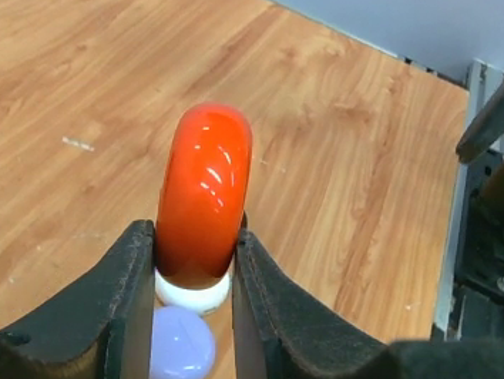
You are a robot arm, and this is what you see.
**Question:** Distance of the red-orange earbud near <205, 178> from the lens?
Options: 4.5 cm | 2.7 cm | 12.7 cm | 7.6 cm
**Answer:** 12.7 cm

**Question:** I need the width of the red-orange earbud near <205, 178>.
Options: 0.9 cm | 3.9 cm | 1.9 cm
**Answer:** 1.9 cm

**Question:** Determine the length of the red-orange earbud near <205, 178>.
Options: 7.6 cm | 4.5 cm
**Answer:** 4.5 cm

